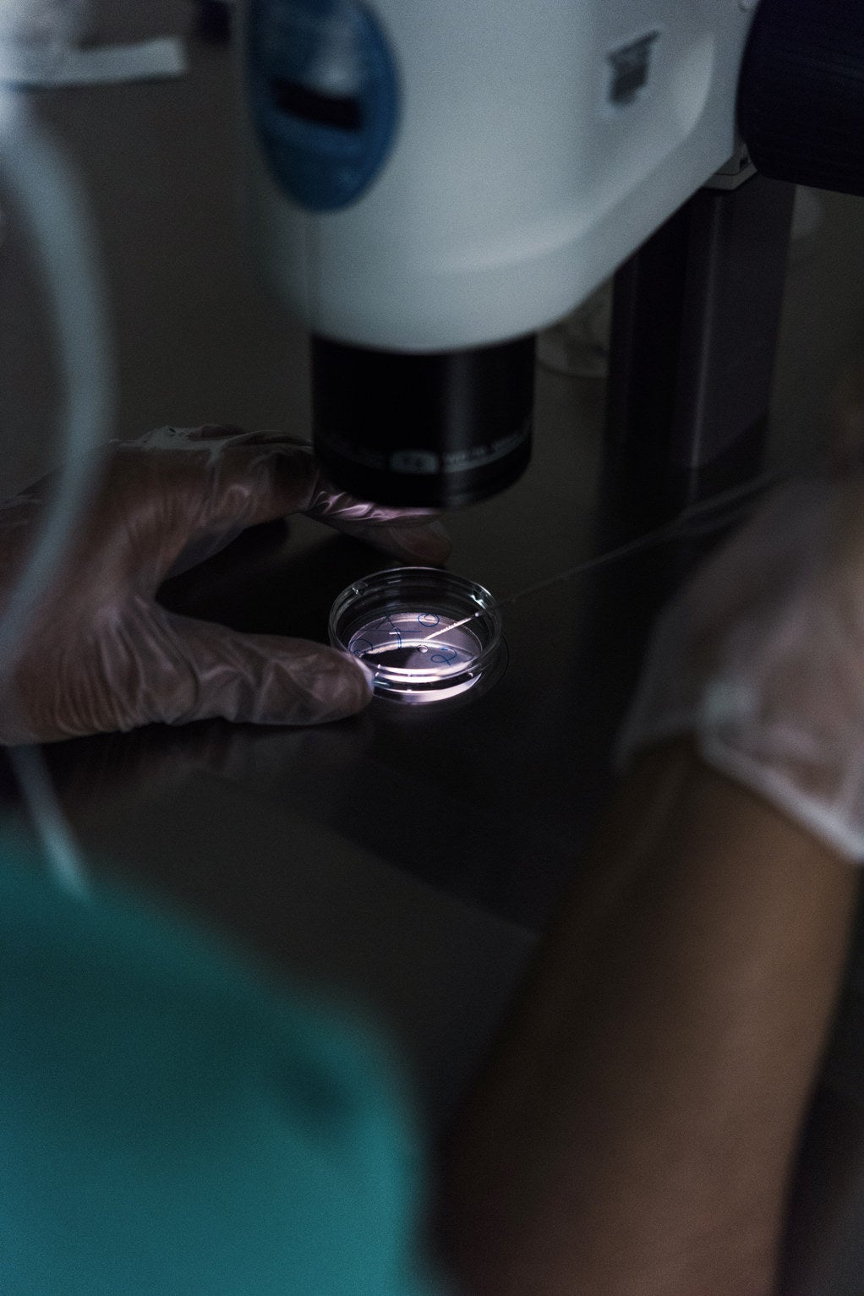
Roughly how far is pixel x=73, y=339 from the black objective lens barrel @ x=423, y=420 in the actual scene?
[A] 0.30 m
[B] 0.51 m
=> A
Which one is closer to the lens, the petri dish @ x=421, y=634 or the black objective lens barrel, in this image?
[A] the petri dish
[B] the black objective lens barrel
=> B
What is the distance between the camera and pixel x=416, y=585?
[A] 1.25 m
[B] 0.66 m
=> B
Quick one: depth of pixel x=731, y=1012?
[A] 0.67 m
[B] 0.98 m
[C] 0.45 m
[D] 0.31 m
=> C
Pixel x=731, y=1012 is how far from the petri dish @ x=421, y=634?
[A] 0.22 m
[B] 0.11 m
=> A
